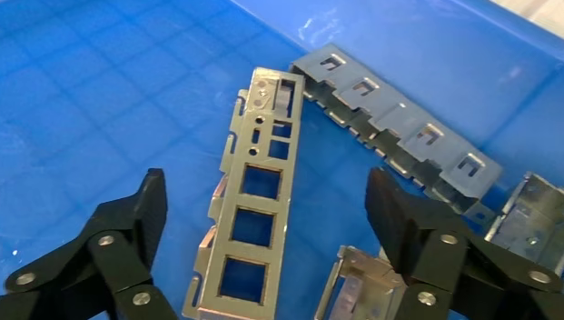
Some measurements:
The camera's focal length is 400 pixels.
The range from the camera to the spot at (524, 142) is 19.2 cm.
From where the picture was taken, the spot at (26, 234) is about 15.7 cm away.
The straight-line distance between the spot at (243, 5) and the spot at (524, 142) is 18.0 cm.
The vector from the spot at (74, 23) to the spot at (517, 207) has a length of 25.8 cm.
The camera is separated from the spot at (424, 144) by 19.7 cm.
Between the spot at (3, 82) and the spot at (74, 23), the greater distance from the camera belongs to the spot at (74, 23).
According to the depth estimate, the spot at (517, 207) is 18.2 cm from the camera.
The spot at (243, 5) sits 26.2 cm from the camera.
